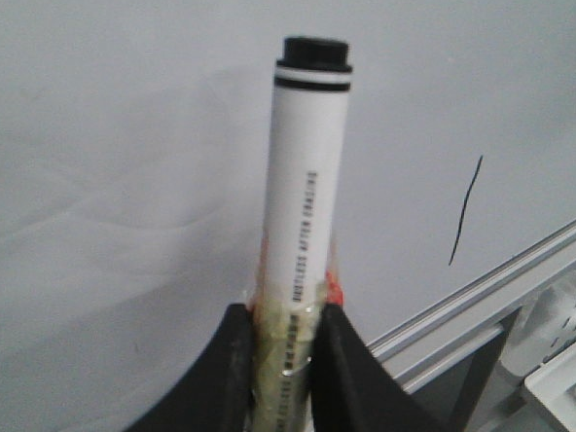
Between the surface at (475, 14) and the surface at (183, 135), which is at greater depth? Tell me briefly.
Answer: Probably the surface at (475, 14).
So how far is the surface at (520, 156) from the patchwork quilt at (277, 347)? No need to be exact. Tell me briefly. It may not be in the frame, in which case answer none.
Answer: none
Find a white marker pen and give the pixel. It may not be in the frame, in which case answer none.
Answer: (305, 233)
